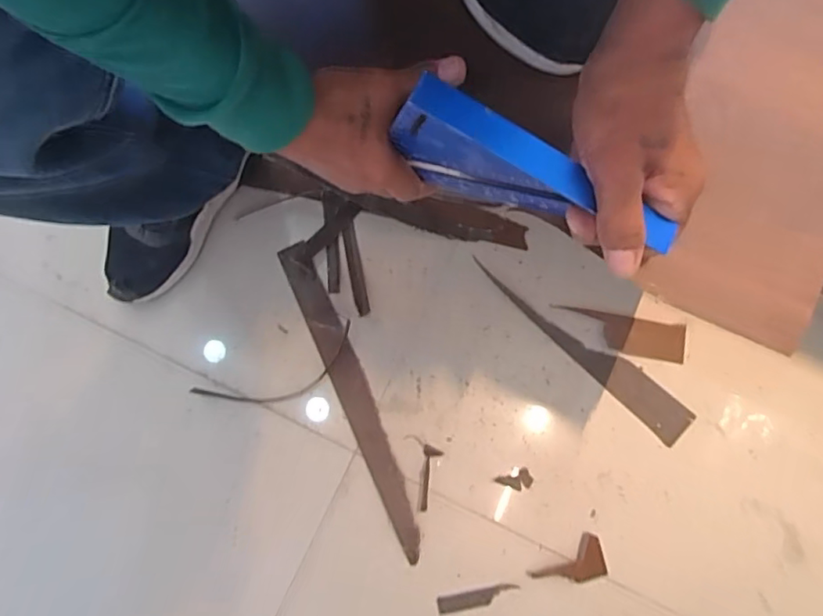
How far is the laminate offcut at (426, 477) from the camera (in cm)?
68.2
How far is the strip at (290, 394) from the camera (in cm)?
72.5
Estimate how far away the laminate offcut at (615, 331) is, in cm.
71.9
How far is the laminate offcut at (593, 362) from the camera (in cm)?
72.7
